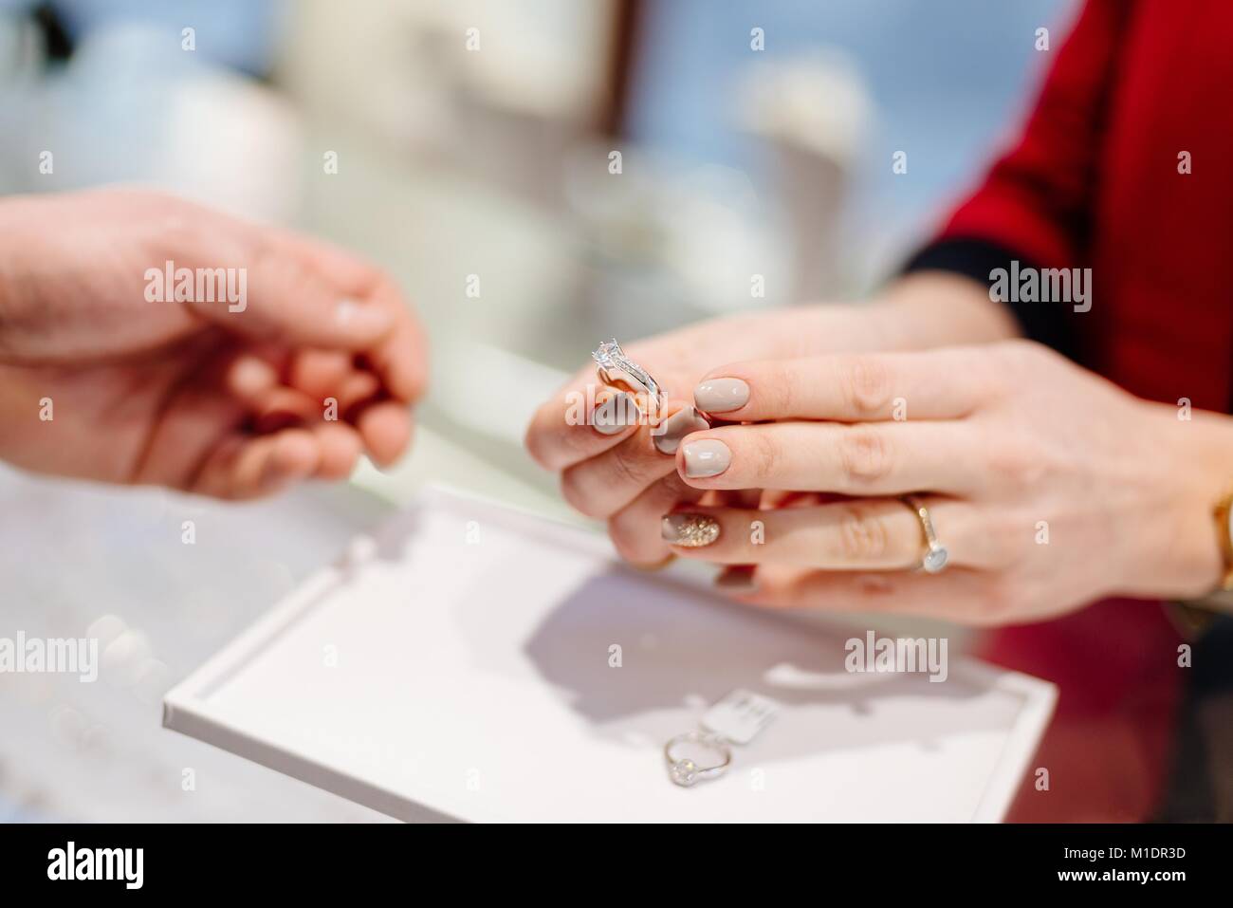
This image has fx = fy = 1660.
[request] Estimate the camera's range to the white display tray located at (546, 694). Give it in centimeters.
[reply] Depth: 44.8 centimeters.
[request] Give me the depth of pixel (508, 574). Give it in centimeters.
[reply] Depth: 49.2 centimeters.
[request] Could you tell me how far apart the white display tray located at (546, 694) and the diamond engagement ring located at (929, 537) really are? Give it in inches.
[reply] Around 4.4 inches, point to point.
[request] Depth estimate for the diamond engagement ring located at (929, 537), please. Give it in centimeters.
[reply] The diamond engagement ring located at (929, 537) sits about 45.3 centimeters away.
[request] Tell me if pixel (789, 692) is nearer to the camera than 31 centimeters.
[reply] No.
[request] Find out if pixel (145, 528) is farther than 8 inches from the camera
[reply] Yes.
